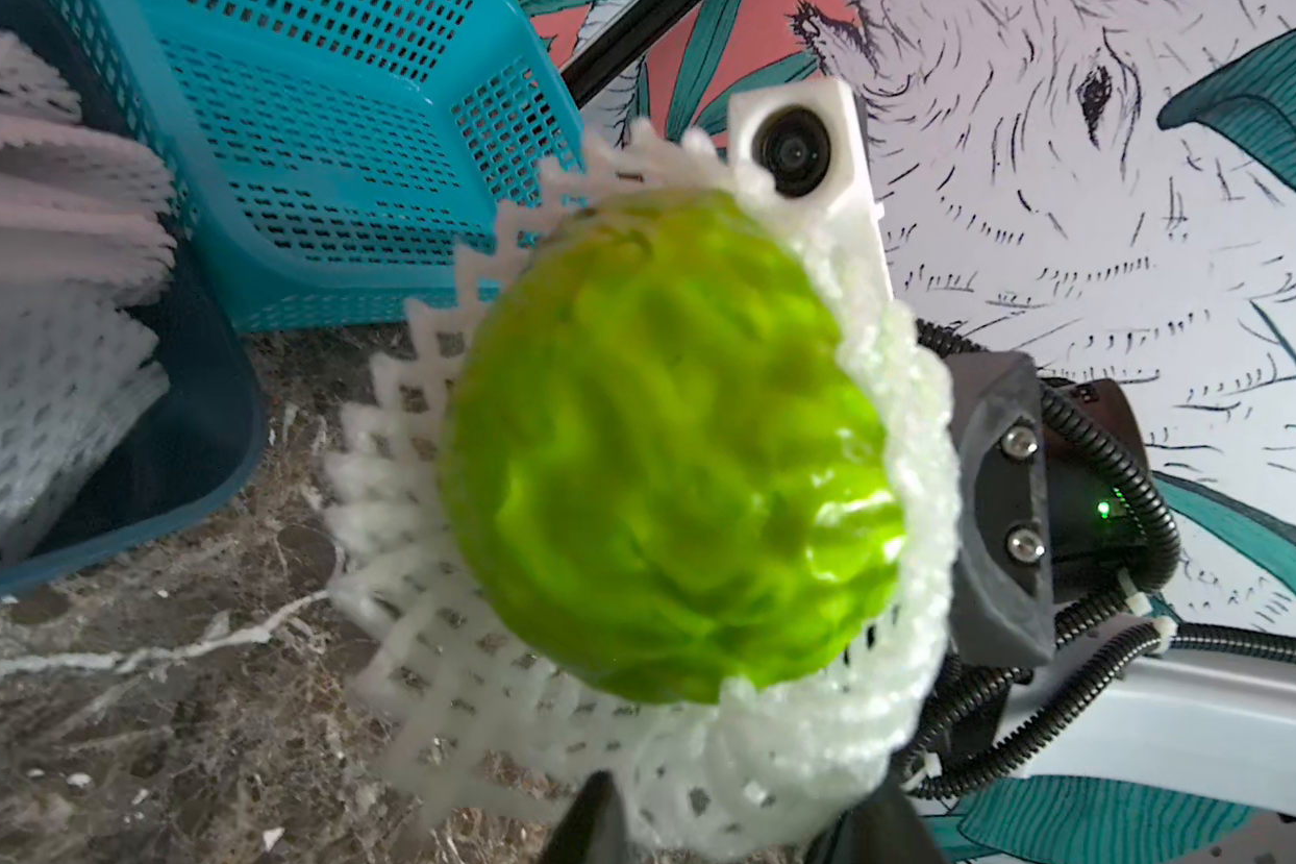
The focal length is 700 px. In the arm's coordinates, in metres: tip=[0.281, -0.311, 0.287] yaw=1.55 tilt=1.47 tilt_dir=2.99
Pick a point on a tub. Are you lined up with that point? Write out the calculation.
Tub: pixel (228, 427)
Spot straight below the gripper: (734, 802)
Error right in the picture ≈ -0.062 m
Error up in the picture ≈ 0.179 m
Picture right, in the arm's axes = (cos(yaw), sin(yaw)) = (cos(1.55), sin(1.55)) = (0.021, 1.000)
Picture up, in the arm's axes = (-sin(yaw), cos(yaw)) = (-1.000, 0.021)
Move = error right × picture right + error up × picture up = -0.062 × (0.021, 1.000) + 0.179 × (-1.000, 0.021) = (-0.180, -0.058) m
New position = tip + move = (0.281, -0.311) + (-0.180, -0.058) = (0.101, -0.369) m
Distance to move = √((-0.180)² + (-0.058)²) = 0.189 m
Lined up (within 0.02 m)? 0.189 ≥ 0.02, so no
